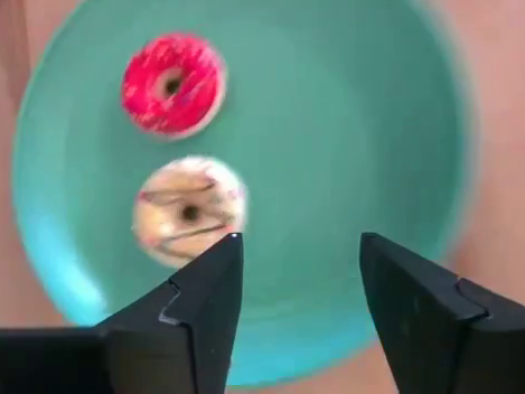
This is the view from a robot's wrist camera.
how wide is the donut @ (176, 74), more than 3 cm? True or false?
True

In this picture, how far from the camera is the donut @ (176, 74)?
About 16.4 cm

